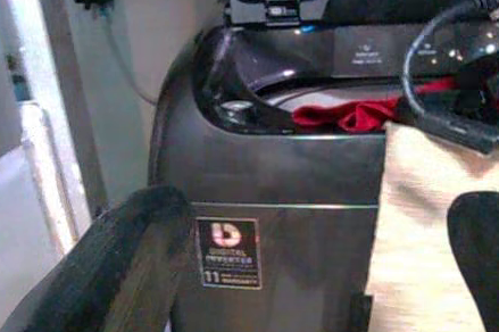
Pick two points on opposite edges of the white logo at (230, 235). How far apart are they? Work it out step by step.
True size ≈ 2.1 cm
Edges: (213, 235), (241, 235)
Apparent size = 241 - 213 = 28 px
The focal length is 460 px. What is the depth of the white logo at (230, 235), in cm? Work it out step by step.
Depth = focal length × true size / apparent size = 460 × 2.1 / 28 = 34.5 cm
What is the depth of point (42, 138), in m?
0.274
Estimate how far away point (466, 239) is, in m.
0.097
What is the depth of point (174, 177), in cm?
32.4
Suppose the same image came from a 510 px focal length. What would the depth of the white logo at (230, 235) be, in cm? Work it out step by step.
Depth = focal length × true size / apparent size = 510 × 2.1 / 28 = 38.2 cm
